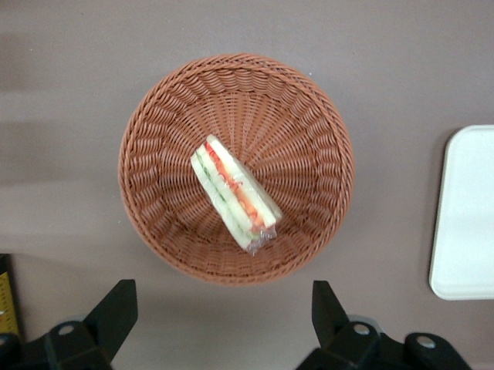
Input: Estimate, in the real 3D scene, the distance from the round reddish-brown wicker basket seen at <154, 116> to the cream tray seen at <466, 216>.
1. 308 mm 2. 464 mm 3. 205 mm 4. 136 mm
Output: 2
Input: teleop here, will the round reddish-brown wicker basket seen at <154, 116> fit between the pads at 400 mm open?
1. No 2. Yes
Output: 2
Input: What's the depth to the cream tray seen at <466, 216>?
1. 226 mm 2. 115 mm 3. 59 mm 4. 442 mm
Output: 4
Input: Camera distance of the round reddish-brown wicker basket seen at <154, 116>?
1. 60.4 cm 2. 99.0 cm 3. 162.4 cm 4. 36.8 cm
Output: 4
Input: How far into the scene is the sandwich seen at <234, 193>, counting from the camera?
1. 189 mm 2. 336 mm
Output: 2
